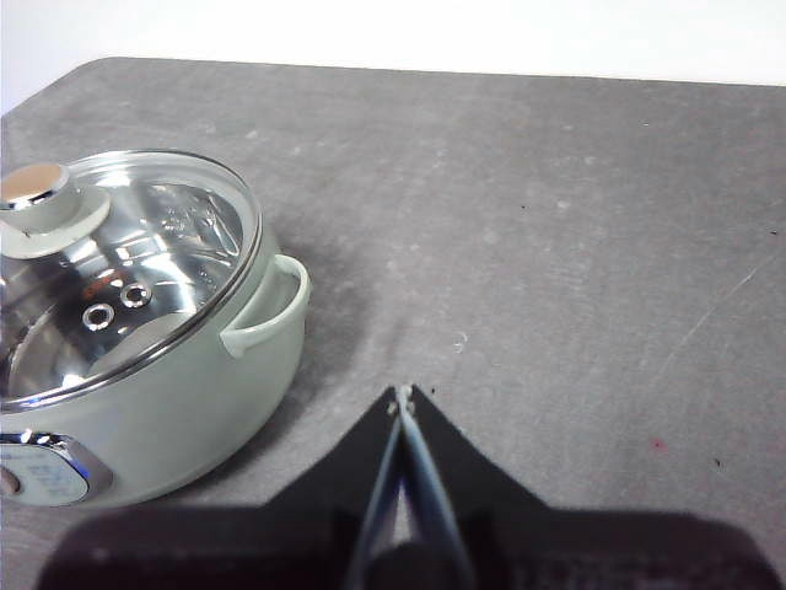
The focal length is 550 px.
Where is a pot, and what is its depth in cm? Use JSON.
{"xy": [154, 301], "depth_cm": 47.7}
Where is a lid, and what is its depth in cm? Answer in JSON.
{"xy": [127, 245], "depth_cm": 44.6}
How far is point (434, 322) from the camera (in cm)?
47.0
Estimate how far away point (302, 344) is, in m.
0.47
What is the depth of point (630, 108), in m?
0.67
